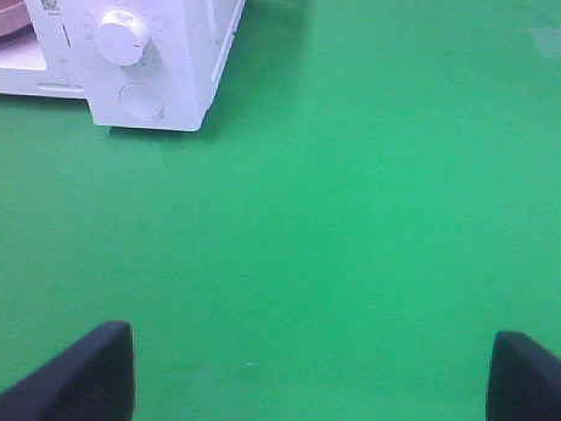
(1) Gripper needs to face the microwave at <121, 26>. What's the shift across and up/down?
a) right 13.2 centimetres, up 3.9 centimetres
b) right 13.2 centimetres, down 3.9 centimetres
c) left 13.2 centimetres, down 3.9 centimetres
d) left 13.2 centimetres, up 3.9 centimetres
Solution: d
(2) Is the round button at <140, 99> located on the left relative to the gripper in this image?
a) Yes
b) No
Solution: a
